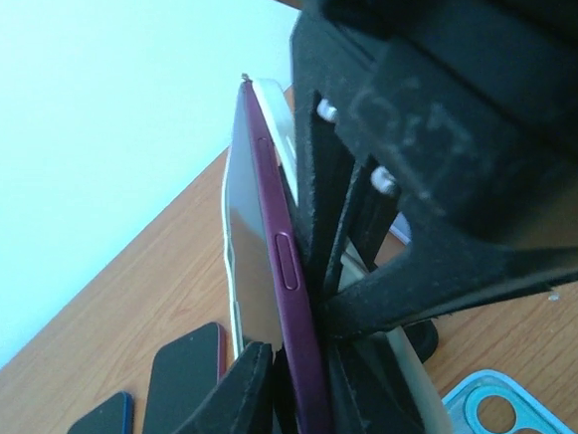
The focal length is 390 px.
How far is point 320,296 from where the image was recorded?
0.103 metres

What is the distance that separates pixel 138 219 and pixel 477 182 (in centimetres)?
53.2

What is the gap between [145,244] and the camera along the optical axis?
1.585 feet

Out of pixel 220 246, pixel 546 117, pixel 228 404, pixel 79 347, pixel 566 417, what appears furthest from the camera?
pixel 79 347

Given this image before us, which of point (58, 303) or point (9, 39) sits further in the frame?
point (58, 303)

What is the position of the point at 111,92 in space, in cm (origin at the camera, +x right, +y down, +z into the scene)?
(-20.3, -14.3, 44.8)

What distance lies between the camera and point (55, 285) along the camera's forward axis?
495 mm

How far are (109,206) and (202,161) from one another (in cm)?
13.1

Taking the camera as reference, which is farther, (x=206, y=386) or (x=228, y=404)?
(x=206, y=386)

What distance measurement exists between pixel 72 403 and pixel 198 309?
6.09 inches

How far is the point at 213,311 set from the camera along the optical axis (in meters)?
0.329

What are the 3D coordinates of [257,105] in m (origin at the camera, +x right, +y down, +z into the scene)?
(-0.011, -0.040, 0.141)

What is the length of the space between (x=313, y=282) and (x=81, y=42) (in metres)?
0.440

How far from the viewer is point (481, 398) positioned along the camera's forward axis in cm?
17.7

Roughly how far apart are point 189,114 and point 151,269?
0.660 feet

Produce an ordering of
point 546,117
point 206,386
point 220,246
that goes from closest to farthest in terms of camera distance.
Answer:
point 546,117 → point 206,386 → point 220,246

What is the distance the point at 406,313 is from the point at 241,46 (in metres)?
0.502

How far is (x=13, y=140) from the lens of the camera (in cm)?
41.9

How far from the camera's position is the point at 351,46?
0.206ft

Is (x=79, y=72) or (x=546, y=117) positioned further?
(x=79, y=72)

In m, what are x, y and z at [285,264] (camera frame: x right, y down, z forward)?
(-0.001, 0.012, 0.096)

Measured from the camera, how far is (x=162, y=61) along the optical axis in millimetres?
462

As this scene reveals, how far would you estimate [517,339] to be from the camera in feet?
0.609
